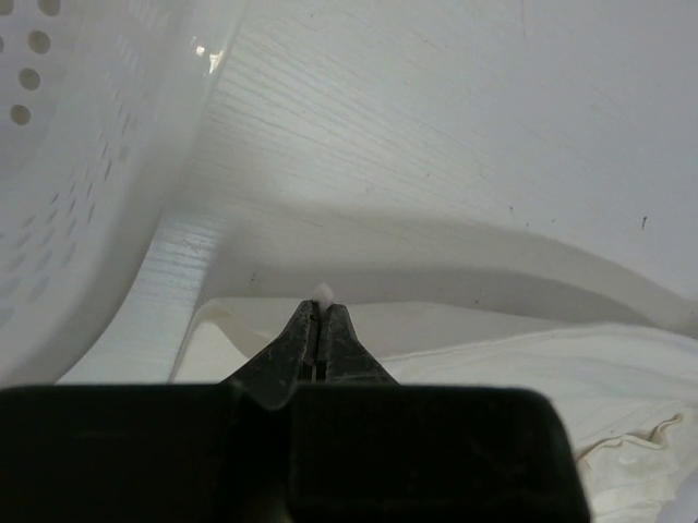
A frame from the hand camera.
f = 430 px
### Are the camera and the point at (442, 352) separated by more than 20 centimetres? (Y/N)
Y

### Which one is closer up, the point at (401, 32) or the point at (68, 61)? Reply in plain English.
the point at (68, 61)

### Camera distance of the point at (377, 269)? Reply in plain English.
22.7 centimetres or so.

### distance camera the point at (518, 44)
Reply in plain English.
20.3 centimetres from the camera.

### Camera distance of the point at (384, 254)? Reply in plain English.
22.5 centimetres.

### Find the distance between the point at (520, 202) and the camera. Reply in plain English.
Maybe 24.6 centimetres.

